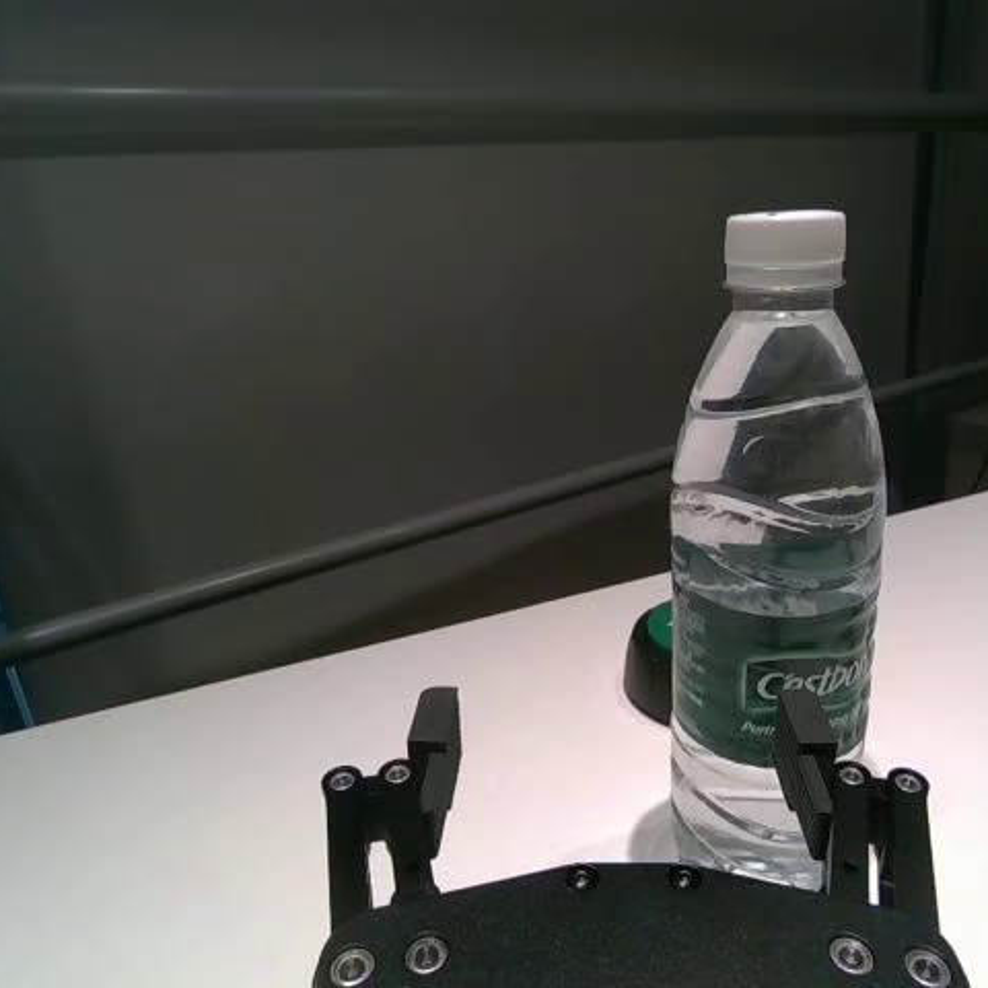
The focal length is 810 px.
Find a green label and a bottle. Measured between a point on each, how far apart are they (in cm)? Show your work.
Green label: pixel (735, 659), depth ≈ 23.4 cm
Bottle: pixel (777, 505), depth ≈ 21.6 cm
Difference in the image plane ≈ 4.5 cm
Depth difference = 23.4 − 21.6 = 1.8 cm
Straight-line distance = √(difference in the image plane² + depth difference²) = √(4.5² + 1.8²) = 4.8 cm
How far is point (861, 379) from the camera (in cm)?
21.5
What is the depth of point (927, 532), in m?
0.550
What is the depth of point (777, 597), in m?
0.221
